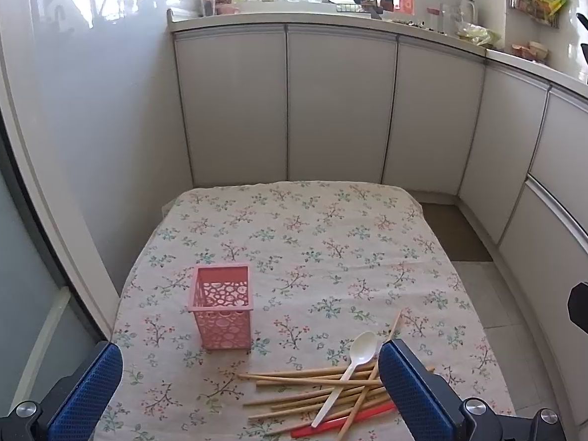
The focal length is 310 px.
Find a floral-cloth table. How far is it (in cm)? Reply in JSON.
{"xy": [300, 243], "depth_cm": 59.5}
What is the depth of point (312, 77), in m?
0.946
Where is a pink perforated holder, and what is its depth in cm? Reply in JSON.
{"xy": [222, 313], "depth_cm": 36.5}
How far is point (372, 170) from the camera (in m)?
1.160
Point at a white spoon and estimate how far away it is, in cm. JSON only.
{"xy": [350, 368], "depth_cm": 37.3}
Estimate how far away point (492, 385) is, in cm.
32.5
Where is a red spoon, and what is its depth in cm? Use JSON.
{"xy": [323, 427], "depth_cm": 32.4}
